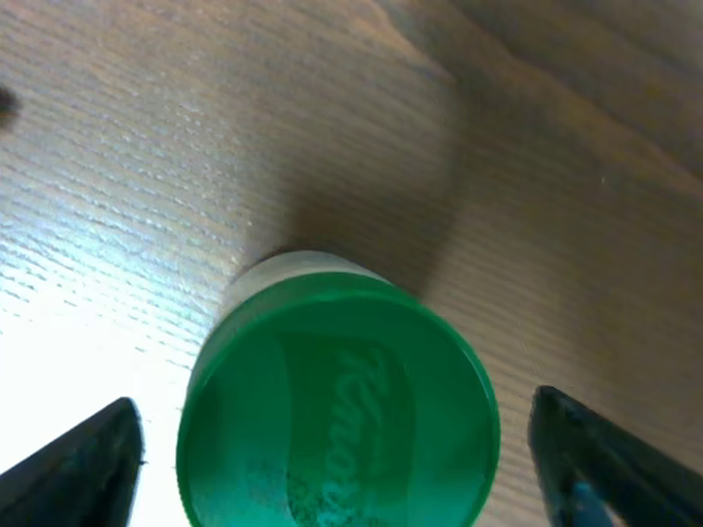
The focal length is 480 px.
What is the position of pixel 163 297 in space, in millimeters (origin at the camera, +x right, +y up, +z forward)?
(-66, -12, 164)

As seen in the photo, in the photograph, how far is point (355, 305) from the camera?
0.300 feet

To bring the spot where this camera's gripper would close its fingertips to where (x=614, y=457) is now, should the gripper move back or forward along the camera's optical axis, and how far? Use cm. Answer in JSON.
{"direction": "back", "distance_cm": 2.4}

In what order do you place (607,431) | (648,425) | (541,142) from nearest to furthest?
(607,431), (541,142), (648,425)

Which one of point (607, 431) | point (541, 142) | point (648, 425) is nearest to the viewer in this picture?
point (607, 431)

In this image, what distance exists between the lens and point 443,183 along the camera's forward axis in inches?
7.12

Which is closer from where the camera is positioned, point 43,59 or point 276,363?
point 276,363

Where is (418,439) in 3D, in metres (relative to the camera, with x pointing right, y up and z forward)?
(0.013, -0.036, 0.097)

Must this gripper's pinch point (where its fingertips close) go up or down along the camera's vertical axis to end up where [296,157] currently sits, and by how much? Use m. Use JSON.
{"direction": "up", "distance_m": 0.072}

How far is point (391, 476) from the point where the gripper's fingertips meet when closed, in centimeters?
1.6

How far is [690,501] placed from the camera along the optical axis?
58 millimetres

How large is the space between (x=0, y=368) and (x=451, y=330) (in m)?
0.153

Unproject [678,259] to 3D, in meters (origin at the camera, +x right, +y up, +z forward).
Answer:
(0.137, 0.002, 0.205)

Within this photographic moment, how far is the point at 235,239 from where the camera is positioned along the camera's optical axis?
16.7 cm

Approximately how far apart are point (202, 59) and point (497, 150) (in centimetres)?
11.2

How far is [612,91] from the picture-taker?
19.1cm

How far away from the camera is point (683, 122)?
19.9 centimetres

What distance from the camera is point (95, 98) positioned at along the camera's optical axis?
0.153m

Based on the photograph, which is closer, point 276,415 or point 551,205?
point 276,415

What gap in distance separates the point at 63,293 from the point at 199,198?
57mm

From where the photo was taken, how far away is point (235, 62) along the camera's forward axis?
161 mm

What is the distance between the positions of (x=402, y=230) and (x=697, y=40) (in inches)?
5.65

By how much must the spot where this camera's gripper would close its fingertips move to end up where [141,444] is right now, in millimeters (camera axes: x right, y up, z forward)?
(-38, -3, 1)

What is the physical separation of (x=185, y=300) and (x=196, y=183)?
0.041 m

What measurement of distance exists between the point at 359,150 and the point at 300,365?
0.339ft

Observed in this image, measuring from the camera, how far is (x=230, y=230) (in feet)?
0.545
